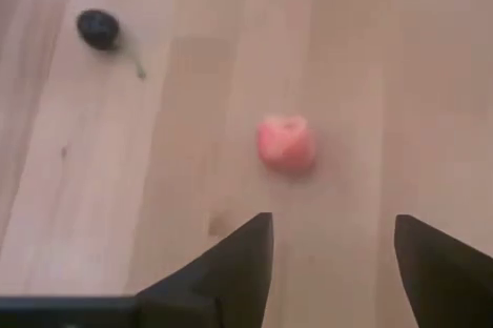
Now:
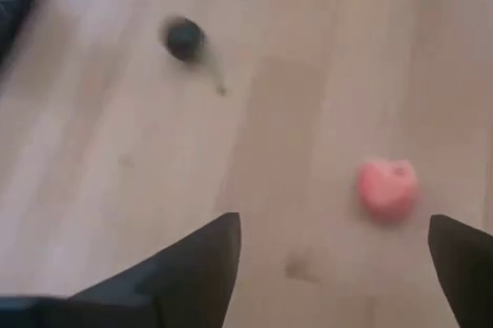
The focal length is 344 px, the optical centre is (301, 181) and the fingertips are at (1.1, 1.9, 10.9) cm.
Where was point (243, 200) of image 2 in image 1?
[166, 171]
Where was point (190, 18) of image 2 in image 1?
[105, 9]
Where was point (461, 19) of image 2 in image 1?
out of view
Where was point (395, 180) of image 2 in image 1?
[285, 134]
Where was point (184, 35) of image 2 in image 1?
[97, 26]
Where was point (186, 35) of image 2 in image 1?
[99, 26]
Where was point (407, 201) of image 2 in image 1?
[299, 152]
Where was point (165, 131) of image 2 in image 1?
[94, 120]
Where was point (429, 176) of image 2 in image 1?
[327, 125]
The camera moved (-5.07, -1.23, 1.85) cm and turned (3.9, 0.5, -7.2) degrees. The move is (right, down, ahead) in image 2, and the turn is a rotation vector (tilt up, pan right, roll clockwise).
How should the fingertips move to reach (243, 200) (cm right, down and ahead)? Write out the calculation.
Match in image 1: (166, 171)
Lens distortion: small
Without the rotation = (166, 171) rotated by (-3.9, -0.5, 7.2) degrees = (164, 177)
Disparity in x = 164 - 243 = -79 px
Pixels from centre = 164 - 301 = -137 px
Depth = (focal length × move right - pixels from centre × move ahead) / disparity = (344 × (-5.07) - (-137) × 1.85) / (-79) = (-1744.08 - (-253.45)) / (-79) = -1490.63 / (-79) = 18.9 cm
Right of the camera = (x - centre x) × depth / focal length = (243 - 301) × 18.9 / 344 = -3.2 cm
Down from the camera = (y - centre y) × depth / focal length = (200 - 181) × 18.9 / 344 = 1.0 cm
Offset = (right, down, depth) - fingertips = (-3.2, 1.0, 18.9) - (1.1, 1.9, 10.9) = (-4.3, -0.9, 8.0) cm
Between the fingers? no
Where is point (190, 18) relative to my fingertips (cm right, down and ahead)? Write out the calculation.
Match in image 1: (105, 9)
Lens distortion: small
Without the rotation = (105, 9) rotated by (-3.9, -0.5, 7.2) degrees = (129, 14)
Disparity in x = 129 - 190 = -61 px
Pixels from centre = 129 - 301 = -172 px
Depth = (focal length × move right - pixels from centre × move ahead) / disparity = (344 × (-5.07) - (-172) × 1.85) / (-61) = (-1744.08 - (-318.2)) / (-61) = -1425.88 / (-61) = 23.4 cm
Right of the camera ≈ -7.6 cm
Down from the camera ≈ -11.2 cm
Offset = (right, down, depth) - fingertips = (-7.6, -11.2, 23.4) - (1.1, 1.9, 10.9) = (-8.7, -13.1, 12.5) cm
Between the fingers? no
